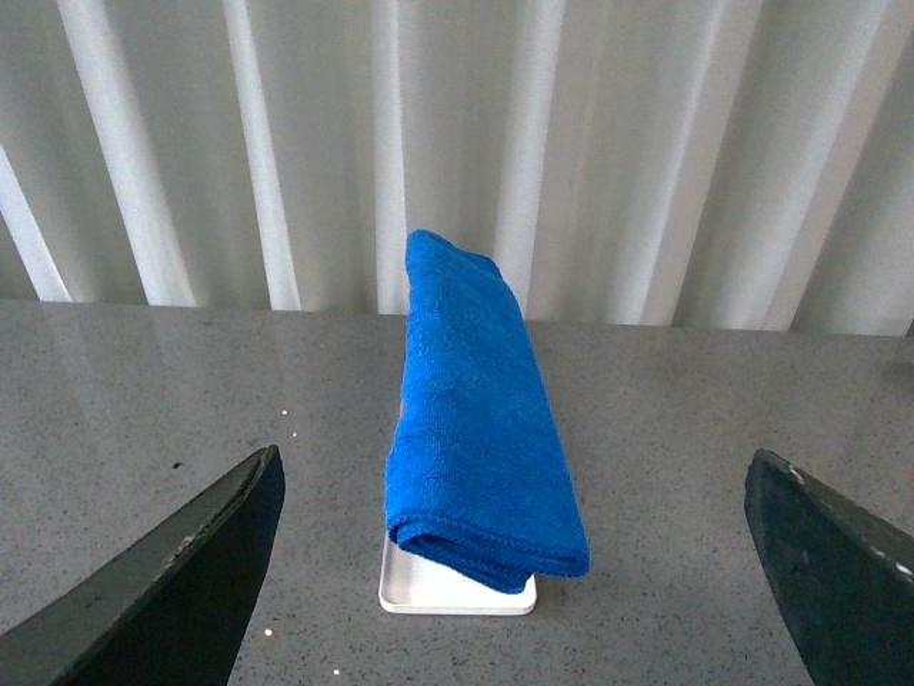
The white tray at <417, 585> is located 32.0 cm from the end effector's fingertips.
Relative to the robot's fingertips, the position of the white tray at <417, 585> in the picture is lower.
